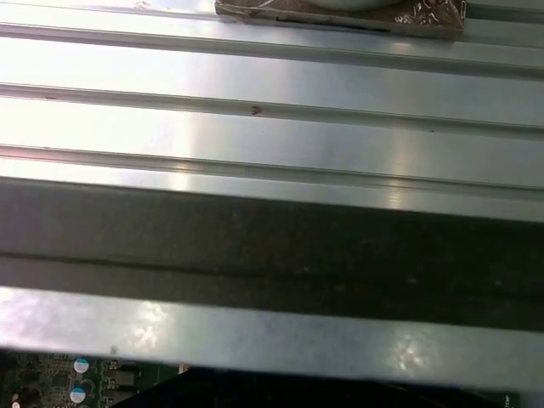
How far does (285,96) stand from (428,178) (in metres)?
0.10

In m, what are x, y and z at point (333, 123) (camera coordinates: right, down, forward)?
(0.041, -0.054, 0.217)

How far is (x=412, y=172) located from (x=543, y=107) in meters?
0.10

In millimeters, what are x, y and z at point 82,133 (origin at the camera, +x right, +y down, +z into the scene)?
(-118, -46, 210)

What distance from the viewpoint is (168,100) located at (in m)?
0.22

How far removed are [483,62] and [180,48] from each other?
0.653 feet

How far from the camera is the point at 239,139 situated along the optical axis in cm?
21.4

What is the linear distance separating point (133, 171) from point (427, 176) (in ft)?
0.61

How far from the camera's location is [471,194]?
0.22 metres

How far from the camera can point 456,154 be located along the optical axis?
0.21 m

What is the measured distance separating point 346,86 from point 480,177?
0.339ft

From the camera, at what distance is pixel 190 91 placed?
0.21 meters

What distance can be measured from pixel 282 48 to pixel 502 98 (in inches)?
5.82

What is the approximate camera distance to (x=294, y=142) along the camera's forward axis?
214 mm

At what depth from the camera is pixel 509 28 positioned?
224 millimetres

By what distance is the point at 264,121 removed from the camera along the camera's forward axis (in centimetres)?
21.5

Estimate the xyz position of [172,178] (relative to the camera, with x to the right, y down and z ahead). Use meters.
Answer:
(-0.061, -0.018, 0.211)

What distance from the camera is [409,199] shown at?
21.3 centimetres
